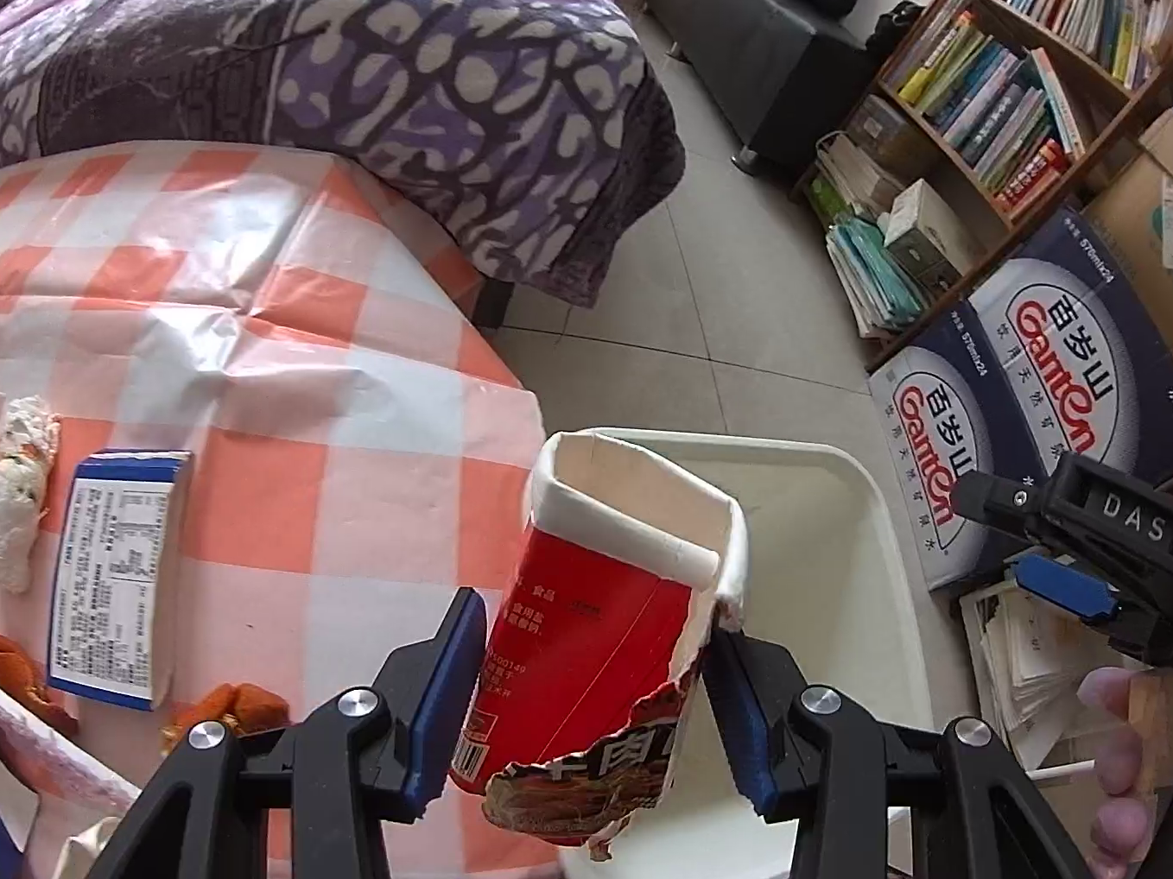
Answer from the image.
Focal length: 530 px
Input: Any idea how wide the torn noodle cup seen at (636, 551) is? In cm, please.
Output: 4.2
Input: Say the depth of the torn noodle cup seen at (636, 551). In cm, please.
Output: 9.9
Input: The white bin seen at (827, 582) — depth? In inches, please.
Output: 12.9
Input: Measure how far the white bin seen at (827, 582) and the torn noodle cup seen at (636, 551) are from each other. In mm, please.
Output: 282
